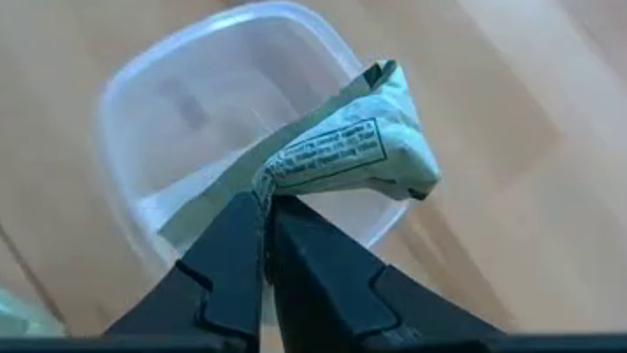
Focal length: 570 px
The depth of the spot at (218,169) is 9 in.
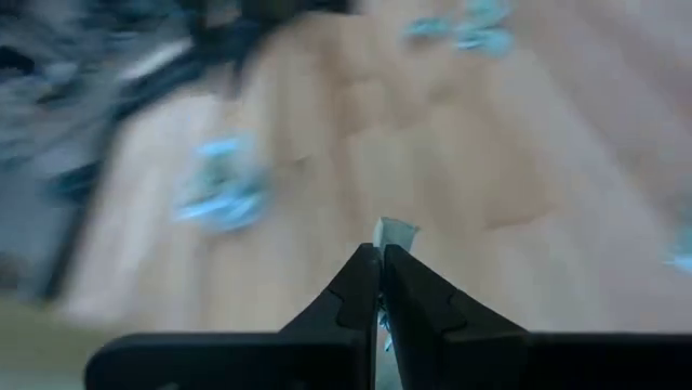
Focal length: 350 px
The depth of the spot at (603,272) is 8 in.
